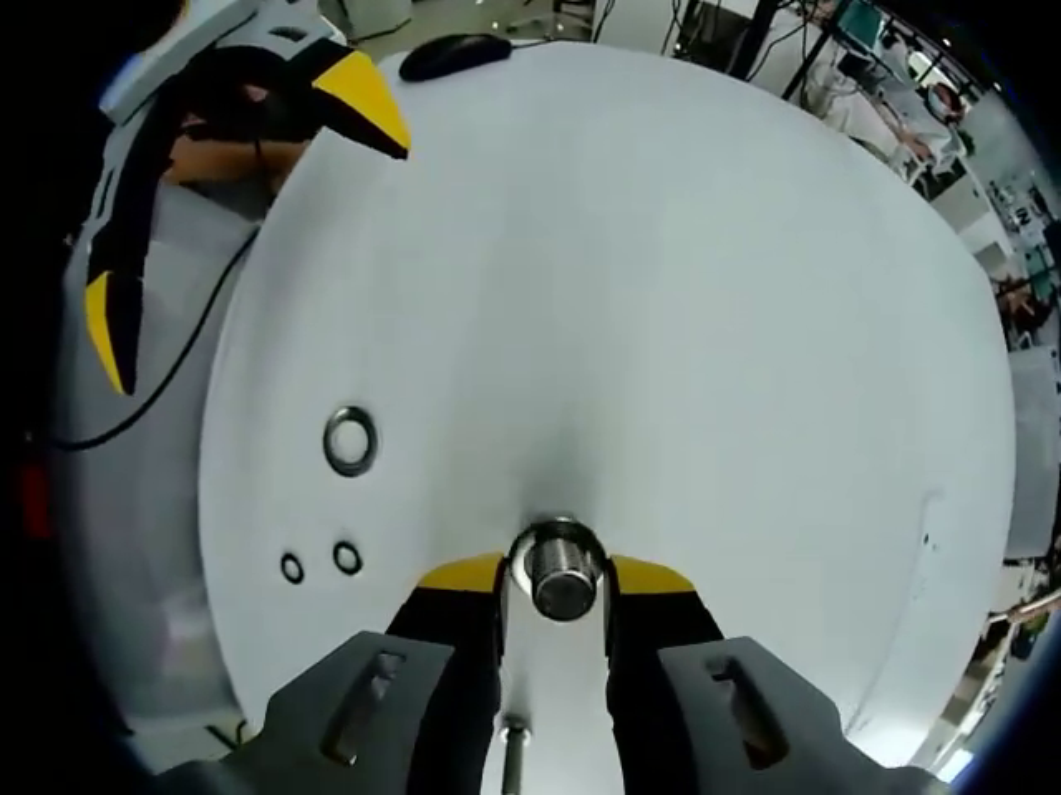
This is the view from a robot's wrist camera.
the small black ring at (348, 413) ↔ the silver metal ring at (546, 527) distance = 4.5 inches
